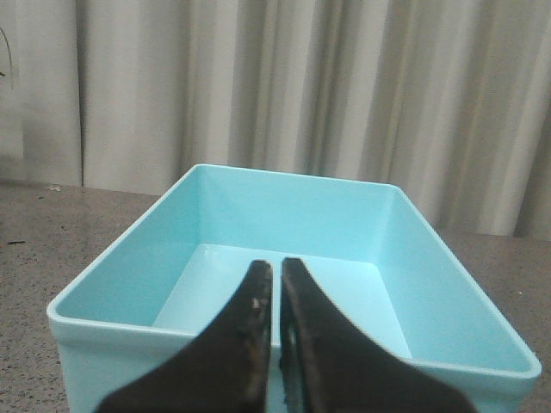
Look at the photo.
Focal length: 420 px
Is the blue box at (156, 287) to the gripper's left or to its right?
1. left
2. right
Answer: 1
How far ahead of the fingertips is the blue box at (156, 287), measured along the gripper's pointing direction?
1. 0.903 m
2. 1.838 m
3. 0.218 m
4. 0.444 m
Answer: 3
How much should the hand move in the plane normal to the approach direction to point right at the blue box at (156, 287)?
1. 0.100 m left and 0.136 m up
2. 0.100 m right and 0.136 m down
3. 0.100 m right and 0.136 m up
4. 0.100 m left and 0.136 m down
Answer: 4
